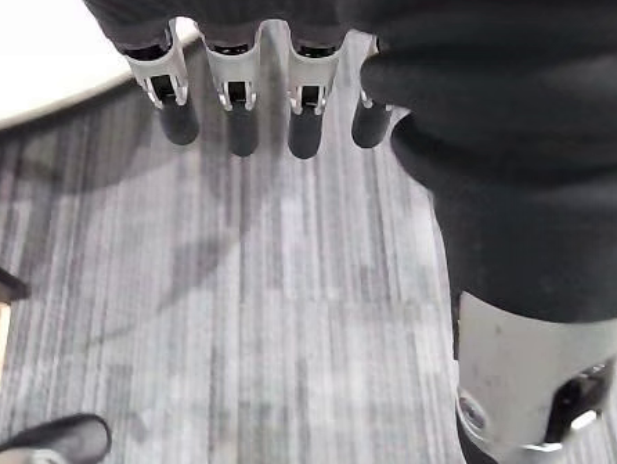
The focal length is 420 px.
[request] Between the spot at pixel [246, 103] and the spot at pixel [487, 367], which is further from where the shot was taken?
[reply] I'd go with the spot at pixel [246, 103].
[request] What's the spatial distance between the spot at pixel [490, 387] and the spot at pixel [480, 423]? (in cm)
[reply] Around 1.0 centimeters.
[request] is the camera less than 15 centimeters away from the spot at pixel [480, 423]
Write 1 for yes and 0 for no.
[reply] 1
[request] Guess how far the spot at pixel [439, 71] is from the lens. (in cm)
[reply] Depth: 5.2 centimeters.
